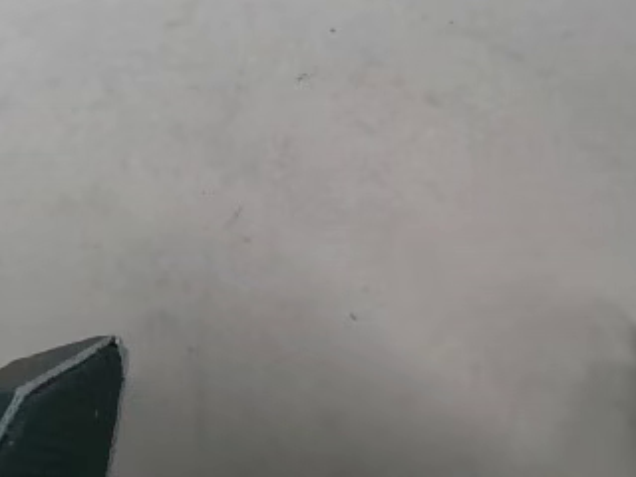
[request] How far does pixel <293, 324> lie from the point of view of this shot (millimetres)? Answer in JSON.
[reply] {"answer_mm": 108}
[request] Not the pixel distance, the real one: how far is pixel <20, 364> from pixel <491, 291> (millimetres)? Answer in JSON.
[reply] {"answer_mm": 63}
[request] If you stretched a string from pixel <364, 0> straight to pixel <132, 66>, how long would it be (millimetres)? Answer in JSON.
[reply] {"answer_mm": 48}
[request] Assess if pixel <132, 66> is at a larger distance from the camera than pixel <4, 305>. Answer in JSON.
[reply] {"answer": true}
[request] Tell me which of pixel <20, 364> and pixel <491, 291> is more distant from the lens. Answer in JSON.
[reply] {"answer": "pixel <491, 291>"}
